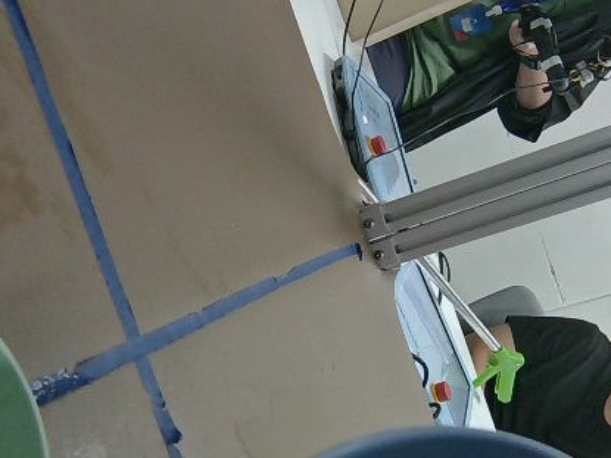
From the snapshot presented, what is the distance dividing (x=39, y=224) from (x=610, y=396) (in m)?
1.530

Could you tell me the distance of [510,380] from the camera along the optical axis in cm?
126.5

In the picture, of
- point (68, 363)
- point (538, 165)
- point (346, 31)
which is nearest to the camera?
point (68, 363)

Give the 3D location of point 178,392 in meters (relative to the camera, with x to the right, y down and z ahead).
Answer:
(-0.063, 0.082, 0.346)

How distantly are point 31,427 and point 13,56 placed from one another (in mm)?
183

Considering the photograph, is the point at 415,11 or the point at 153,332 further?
the point at 415,11

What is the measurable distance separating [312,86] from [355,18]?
67.0 centimetres

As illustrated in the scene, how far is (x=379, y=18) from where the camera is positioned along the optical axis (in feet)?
4.249

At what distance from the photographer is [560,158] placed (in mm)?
597

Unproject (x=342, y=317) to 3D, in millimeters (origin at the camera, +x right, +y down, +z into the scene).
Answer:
(31, 73, 563)

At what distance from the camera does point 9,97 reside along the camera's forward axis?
0.312 meters

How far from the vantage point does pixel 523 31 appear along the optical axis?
1494 mm

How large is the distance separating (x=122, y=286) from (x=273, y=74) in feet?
1.040

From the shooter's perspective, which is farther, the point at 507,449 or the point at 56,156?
the point at 56,156

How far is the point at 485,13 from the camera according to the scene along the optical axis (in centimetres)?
151.7

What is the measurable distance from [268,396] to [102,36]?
0.228 metres

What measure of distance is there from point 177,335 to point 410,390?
1.165 ft

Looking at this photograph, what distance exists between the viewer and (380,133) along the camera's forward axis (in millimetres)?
1152

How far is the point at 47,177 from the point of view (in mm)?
315

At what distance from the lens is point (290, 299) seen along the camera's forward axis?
1.610 ft

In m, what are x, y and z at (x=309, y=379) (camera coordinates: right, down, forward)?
(0.003, 0.106, 0.476)

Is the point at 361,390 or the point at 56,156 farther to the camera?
the point at 361,390

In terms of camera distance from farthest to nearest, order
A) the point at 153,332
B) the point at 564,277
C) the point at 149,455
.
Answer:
1. the point at 564,277
2. the point at 153,332
3. the point at 149,455
